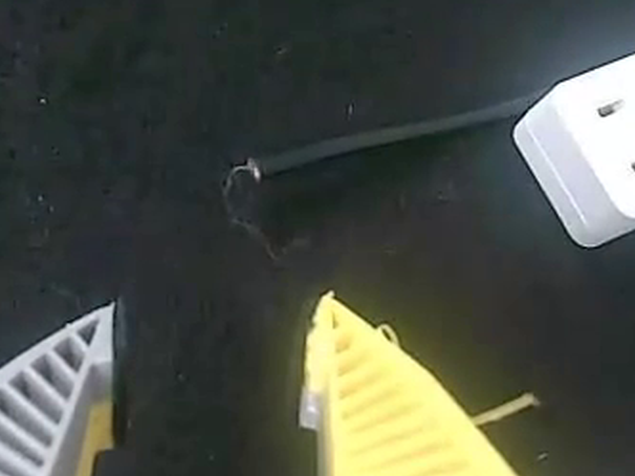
Query: For the log: distance between the point at [37, 243] and the point at [490, 23] (inches)? Leave out the unit.
Result: 4.2
Query: What's the camera's distance to the point at [37, 243] (inches)? Leave out the unit.
Result: 6.2
Query: What's the 3D distance the point at [0, 346] to the point at [366, 83] (inches)? Leave out the unit.
Result: 3.5
Query: How much distance separates the camera from the point at [366, 83] (inches)? Leave out the unit.
Result: 7.2
Query: does the point at [0, 346] sit further than 9 inches away from the lens
Answer yes or no.
Result: no
Query: What's the camera depth reading for the point at [364, 167] (inches)? Leave out the unit.
Result: 6.9
